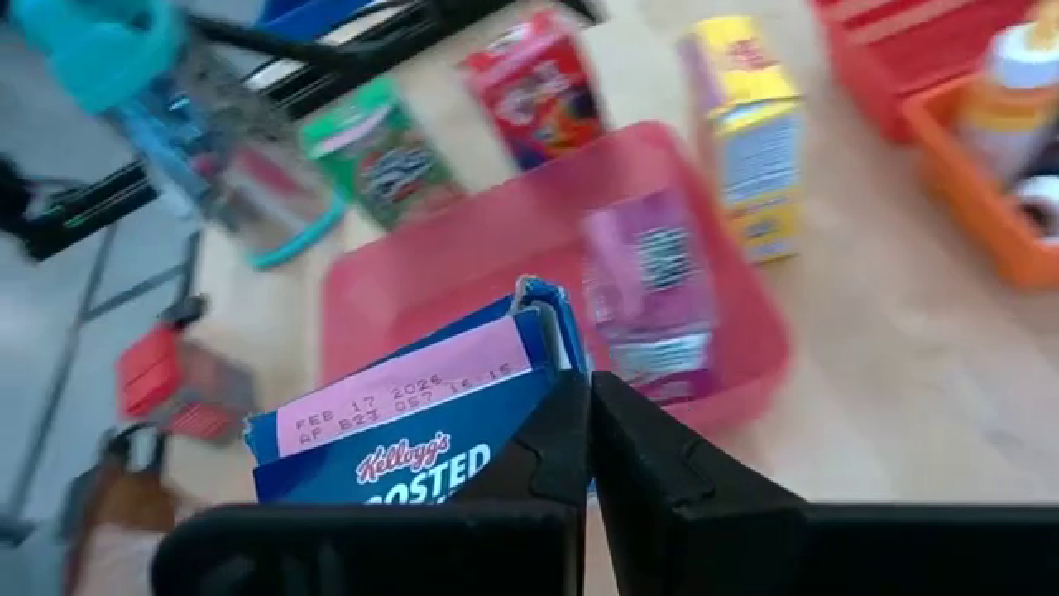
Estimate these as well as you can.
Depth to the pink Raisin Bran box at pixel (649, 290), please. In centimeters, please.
About 21.1 centimetres from the camera.

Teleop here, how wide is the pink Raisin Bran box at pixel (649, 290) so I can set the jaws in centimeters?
4.7 centimetres wide.

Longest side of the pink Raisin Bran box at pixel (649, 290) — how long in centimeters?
9.3 centimetres, roughly.

